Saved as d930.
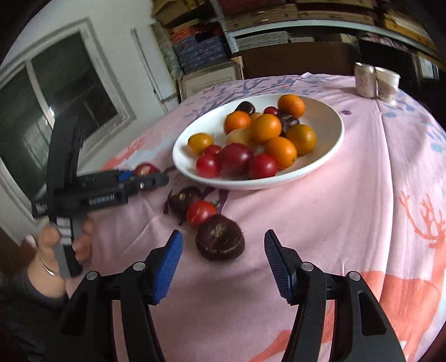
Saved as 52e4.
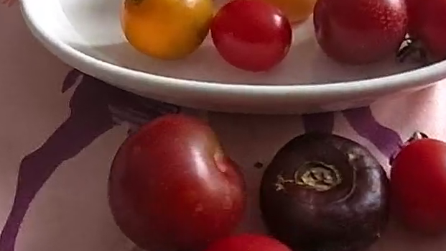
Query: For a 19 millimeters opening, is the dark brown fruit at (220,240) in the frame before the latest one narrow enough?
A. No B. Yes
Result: A. No
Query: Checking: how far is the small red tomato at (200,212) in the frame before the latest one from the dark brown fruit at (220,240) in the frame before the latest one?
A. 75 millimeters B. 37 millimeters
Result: B. 37 millimeters
